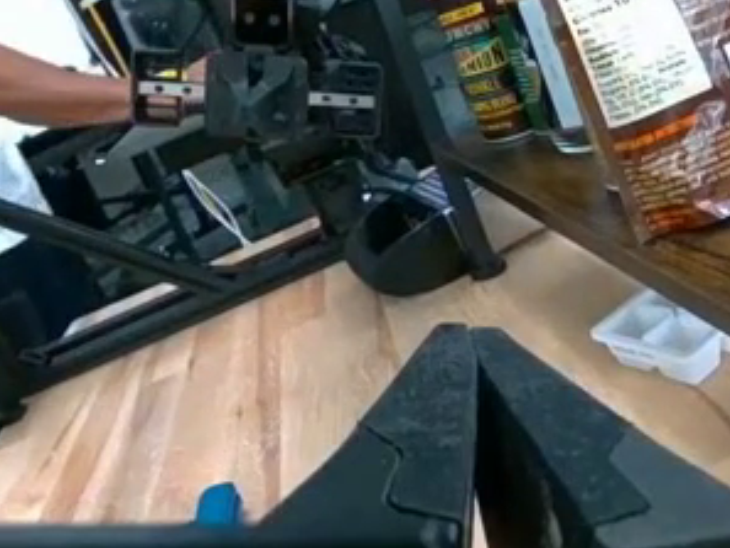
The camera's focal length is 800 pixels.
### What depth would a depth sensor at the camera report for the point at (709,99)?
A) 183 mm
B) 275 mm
B

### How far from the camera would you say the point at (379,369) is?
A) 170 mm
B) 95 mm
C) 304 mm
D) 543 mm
D

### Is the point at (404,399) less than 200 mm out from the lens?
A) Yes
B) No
A

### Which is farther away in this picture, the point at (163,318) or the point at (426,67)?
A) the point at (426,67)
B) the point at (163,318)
B

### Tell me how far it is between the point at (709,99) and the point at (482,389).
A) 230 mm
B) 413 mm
A

